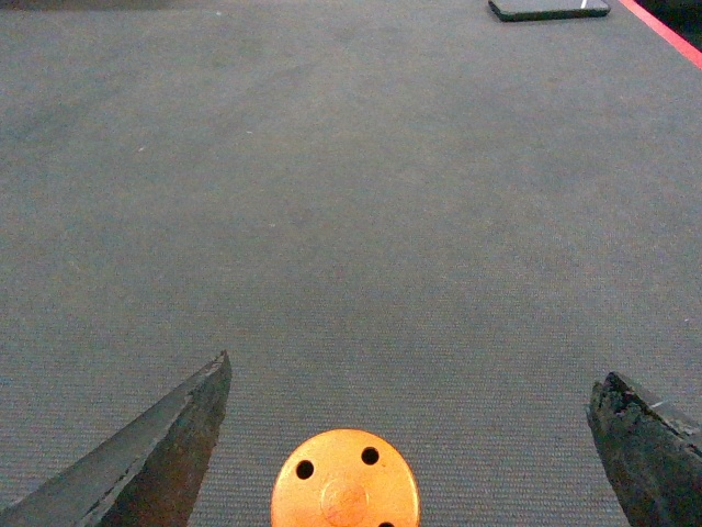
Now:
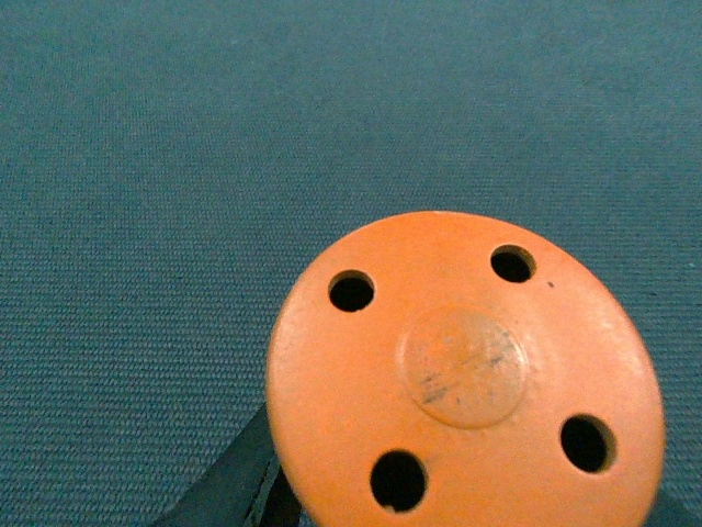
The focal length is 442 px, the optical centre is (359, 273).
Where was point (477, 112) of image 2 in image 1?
[446, 284]
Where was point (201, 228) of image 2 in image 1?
[246, 382]
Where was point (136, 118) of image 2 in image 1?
[198, 287]
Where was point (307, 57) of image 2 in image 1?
[322, 234]
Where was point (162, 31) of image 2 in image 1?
[215, 210]
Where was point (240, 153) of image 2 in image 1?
[273, 319]
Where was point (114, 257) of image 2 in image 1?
hidden
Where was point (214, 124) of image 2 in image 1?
[254, 293]
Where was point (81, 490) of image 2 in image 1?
out of view
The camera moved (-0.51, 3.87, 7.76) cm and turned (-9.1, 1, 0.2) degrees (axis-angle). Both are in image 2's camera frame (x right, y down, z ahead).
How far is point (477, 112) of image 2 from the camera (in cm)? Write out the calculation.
Match in image 1: (446, 284)
Lens distortion: small
Without the rotation = (446, 284) rotated by (9.1, -1, -0.2) degrees = (439, 213)
Disparity in y = 213 - 112 = 101 px
Pixels from centre = 213 - 273 = -60 px
Depth = (focal length * move down - pixels from centre * move ahead) / disparity = (442 * 3.87 - (-60) * 7.76) / 101 = (1710.54 - (-465.6)) / 101 = 2176.14 / 101 = 21.5 cm
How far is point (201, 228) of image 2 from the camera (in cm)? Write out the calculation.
Match in image 1: (246, 382)
Lens distortion: small
Without the rotation = (246, 382) rotated by (9.1, -1, -0.2) degrees = (241, 310)
Disparity in y = 310 - 228 = 82 px
Pixels from centre = 310 - 273 = 37 px
Depth = (focal length * move down - pixels from centre * move ahead) / disparity = (442 * 3.87 - 37 * 7.76) / 82 = (1710.54 - 287.12) / 82 = 1423.42 / 82 = 17.4 cm
